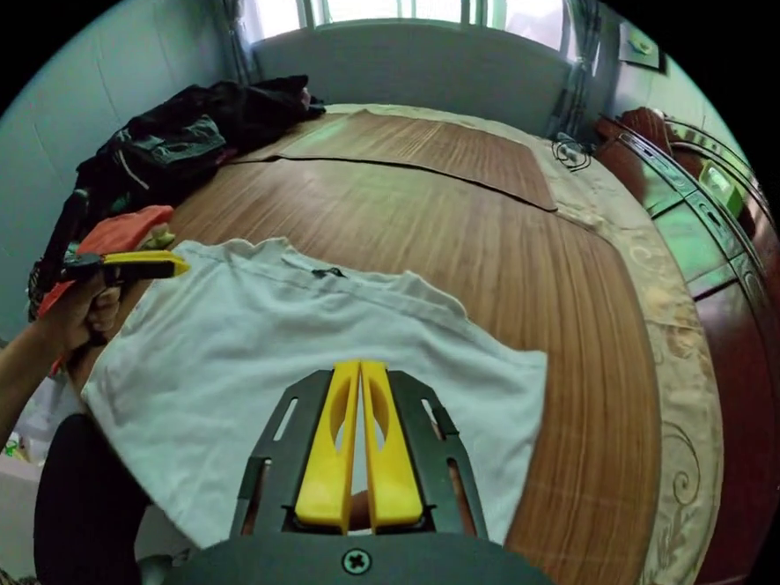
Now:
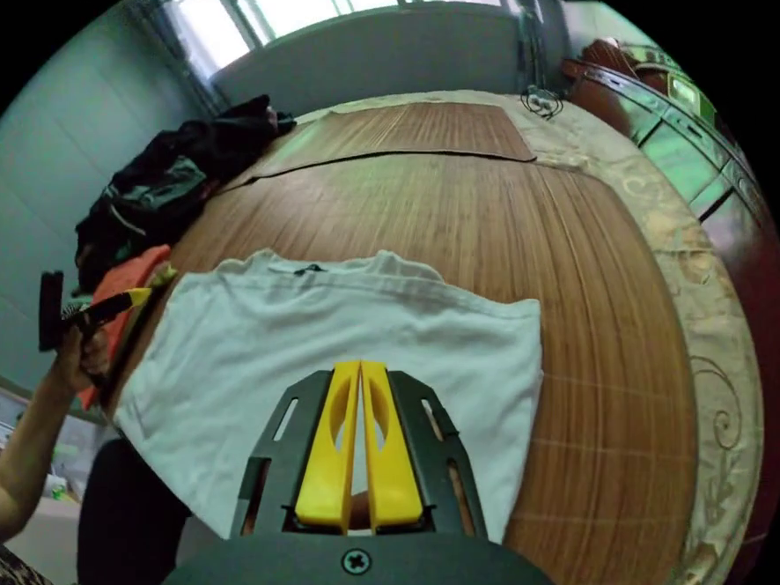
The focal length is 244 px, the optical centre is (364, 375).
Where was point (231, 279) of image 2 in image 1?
[237, 261]
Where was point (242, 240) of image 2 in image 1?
[253, 220]
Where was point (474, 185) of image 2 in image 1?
[499, 223]
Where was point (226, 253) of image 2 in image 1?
[233, 230]
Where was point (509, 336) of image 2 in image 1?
[518, 384]
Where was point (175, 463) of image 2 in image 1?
[152, 461]
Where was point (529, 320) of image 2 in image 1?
[537, 371]
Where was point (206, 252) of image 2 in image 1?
[210, 224]
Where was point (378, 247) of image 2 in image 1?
[403, 265]
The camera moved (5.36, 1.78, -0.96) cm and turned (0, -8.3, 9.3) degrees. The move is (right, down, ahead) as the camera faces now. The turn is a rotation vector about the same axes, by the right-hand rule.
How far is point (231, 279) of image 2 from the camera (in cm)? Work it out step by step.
In image 1: (237, 261)
Lens distortion: too large to triangulate
Estimated depth ≈ 36.4 cm
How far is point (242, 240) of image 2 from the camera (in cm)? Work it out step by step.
In image 1: (253, 220)
Lens distortion: too large to triangulate
Estimated depth ≈ 42.8 cm
